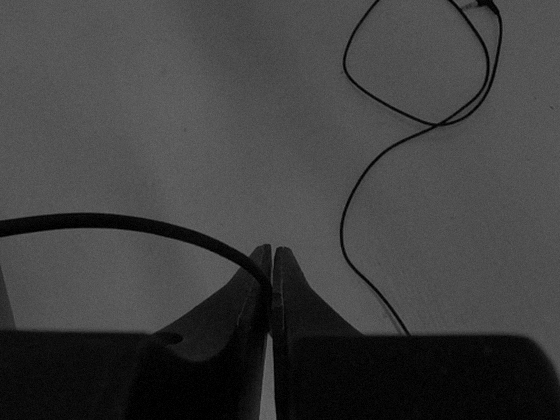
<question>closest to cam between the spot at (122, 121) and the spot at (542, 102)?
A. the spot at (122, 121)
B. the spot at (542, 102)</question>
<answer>B</answer>
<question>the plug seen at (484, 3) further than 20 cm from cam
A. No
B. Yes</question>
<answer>B</answer>
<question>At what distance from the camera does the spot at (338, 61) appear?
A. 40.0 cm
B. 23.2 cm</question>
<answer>A</answer>
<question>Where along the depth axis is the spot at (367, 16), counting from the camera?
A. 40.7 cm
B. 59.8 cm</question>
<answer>A</answer>
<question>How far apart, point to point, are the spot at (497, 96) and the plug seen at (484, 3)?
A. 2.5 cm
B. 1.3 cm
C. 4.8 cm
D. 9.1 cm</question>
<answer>D</answer>
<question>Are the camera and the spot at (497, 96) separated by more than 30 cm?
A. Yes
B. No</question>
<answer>A</answer>
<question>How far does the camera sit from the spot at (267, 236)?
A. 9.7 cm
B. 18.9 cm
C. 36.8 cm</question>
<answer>C</answer>
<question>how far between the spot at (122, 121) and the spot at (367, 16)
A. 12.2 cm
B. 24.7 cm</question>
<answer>B</answer>
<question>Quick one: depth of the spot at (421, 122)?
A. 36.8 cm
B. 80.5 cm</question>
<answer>A</answer>
